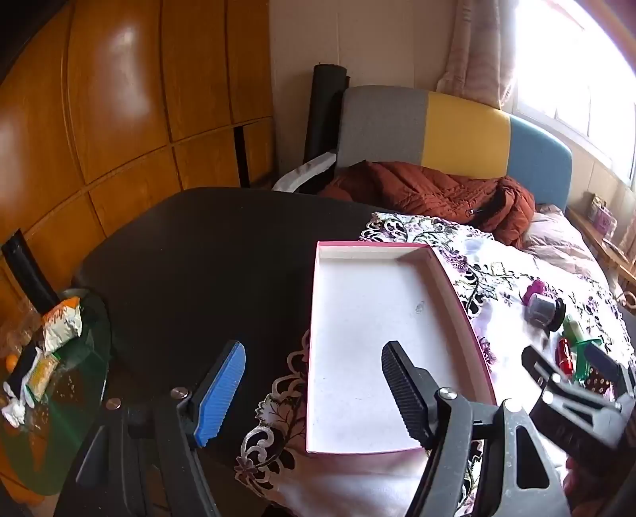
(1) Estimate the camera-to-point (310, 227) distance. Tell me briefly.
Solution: I'd estimate 48.3 centimeters.
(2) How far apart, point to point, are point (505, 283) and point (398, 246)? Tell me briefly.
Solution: It's about 21.1 centimeters.
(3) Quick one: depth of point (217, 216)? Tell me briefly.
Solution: It's about 54.9 centimeters away.
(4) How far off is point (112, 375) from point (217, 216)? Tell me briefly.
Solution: Roughly 42.6 centimeters in a straight line.
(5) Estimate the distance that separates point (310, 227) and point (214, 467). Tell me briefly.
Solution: Around 43.3 centimeters, point to point.
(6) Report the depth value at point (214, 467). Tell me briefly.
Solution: It's roughly 17.3 centimeters from the lens.
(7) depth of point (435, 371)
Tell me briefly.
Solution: The camera is 23.4 centimeters from point (435, 371).
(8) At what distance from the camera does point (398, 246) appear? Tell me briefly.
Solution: Looks like 37.6 centimeters.
